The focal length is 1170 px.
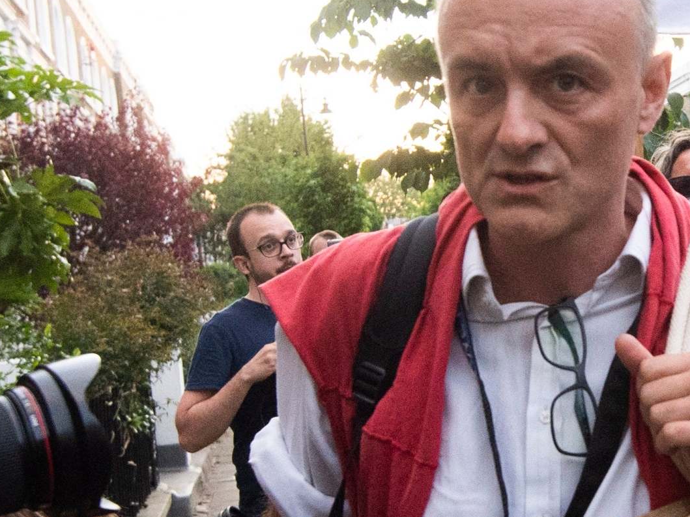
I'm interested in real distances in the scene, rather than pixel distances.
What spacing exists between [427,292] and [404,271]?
0.05 m

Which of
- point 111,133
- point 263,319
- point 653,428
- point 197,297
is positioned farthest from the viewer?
point 111,133

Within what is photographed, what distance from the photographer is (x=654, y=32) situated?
1773mm

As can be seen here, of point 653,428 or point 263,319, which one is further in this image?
point 263,319

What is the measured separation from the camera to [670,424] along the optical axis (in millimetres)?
1418

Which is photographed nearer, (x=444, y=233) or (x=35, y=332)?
(x=444, y=233)

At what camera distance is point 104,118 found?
769 inches

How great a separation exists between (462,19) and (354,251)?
0.42 meters

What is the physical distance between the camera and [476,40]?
5.46 ft

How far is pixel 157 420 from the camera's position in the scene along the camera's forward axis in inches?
415

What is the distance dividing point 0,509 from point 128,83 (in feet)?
170

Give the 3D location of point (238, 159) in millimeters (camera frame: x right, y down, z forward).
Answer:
(-3433, -3209, 38437)

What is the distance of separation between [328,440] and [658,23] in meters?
0.96

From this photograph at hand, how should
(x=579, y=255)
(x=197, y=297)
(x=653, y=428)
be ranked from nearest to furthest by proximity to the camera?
(x=653, y=428) → (x=579, y=255) → (x=197, y=297)

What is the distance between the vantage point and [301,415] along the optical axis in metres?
1.89

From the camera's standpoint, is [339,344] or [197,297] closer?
[339,344]

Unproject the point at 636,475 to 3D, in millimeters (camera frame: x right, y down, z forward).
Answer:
(398, 297, 1578)

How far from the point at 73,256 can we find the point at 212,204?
985 inches

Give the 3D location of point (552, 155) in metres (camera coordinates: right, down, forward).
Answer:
(0.29, -0.15, 1.64)

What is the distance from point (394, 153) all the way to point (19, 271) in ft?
5.79

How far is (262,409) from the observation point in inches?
183

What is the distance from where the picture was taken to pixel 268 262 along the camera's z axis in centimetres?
535

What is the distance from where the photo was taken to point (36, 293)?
17.8ft
